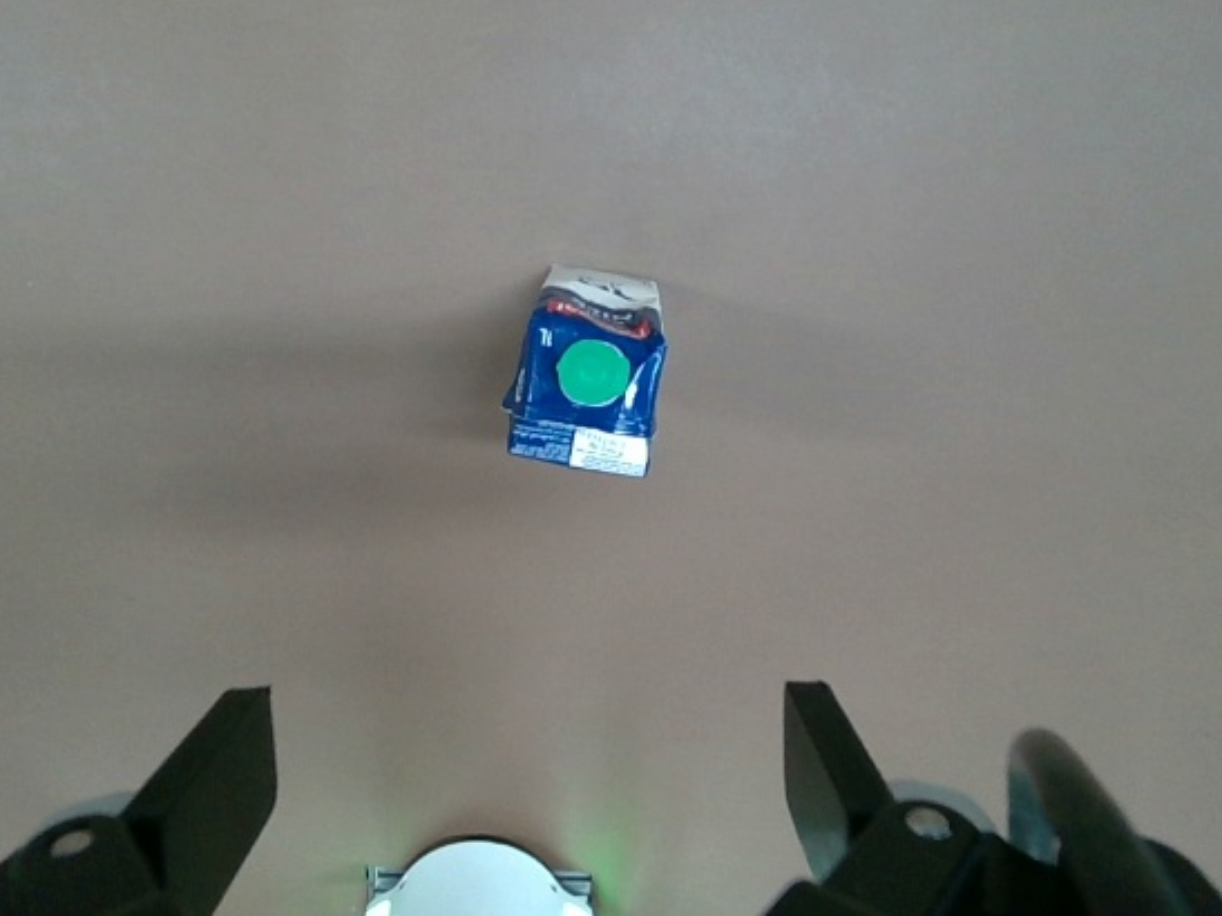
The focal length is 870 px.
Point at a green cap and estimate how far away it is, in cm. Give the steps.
Location: (593, 369)
Edge pixels: (557, 373), (628, 373)
Size in the image = 628 - 557 = 71 px
Physical size ≈ 3.5 cm
Depth = focal length · physical size / size in the image = 870 · 3.5 / 71 = 42.9 cm
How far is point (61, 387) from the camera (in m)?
0.629
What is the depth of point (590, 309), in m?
0.472
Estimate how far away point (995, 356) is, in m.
0.623
